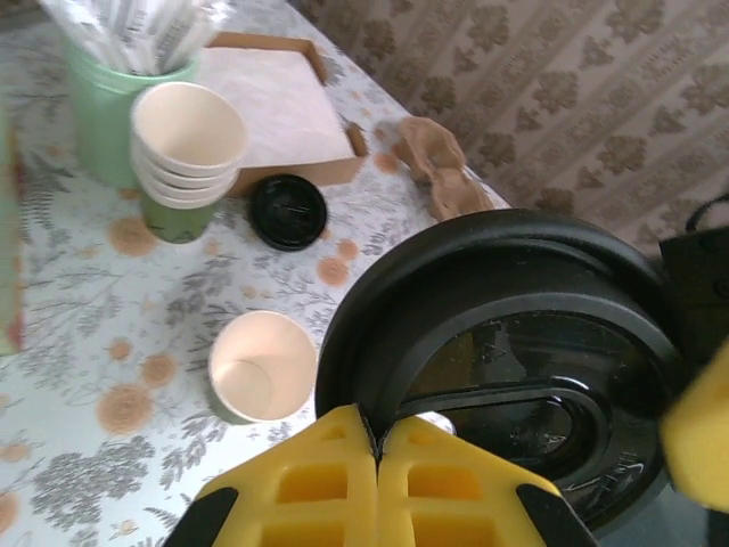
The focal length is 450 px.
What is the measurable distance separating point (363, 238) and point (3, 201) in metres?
0.373

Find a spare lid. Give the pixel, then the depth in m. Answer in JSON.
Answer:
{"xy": [287, 211], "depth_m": 0.527}

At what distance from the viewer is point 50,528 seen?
13.06 inches

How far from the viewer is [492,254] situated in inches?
3.54

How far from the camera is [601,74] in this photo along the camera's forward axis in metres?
0.627

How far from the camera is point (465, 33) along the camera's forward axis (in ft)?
2.260

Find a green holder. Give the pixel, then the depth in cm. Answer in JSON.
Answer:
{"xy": [100, 108], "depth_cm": 37.6}

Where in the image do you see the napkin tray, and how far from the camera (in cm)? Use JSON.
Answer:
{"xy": [279, 97], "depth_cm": 57.3}

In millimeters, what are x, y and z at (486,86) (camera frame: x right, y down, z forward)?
(194, -308, 722)

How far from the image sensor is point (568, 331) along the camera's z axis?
8.7 cm

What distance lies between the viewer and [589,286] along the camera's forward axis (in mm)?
84

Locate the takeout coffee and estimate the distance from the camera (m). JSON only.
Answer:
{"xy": [490, 285], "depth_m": 0.083}

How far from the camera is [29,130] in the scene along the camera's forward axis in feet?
1.488

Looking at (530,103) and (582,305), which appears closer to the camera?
(582,305)

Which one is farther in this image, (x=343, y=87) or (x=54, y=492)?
(x=343, y=87)

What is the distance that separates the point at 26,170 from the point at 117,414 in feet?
0.855

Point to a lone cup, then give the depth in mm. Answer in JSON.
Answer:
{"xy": [262, 367], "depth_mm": 453}

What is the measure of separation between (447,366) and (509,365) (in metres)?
0.013

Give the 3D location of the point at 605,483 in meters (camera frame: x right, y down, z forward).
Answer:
(0.055, 0.048, 0.102)

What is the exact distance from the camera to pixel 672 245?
5.99 inches

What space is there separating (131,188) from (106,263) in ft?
0.305

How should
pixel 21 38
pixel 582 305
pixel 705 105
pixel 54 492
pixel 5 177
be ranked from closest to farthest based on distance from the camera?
1. pixel 582 305
2. pixel 54 492
3. pixel 5 177
4. pixel 21 38
5. pixel 705 105

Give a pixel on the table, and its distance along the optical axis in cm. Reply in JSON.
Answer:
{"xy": [68, 342], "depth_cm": 38.9}
